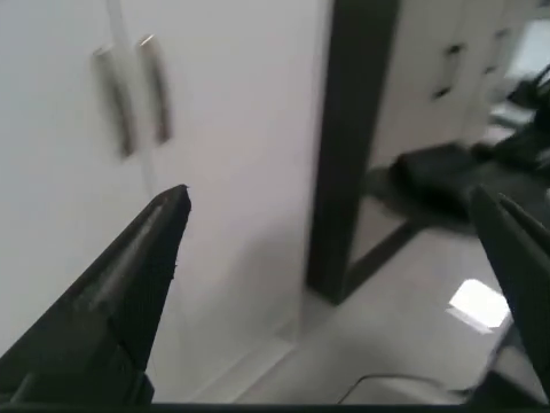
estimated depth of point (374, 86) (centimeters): 67.1
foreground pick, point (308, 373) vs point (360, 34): point (360, 34)
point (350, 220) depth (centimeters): 86.7
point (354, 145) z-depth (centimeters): 76.1
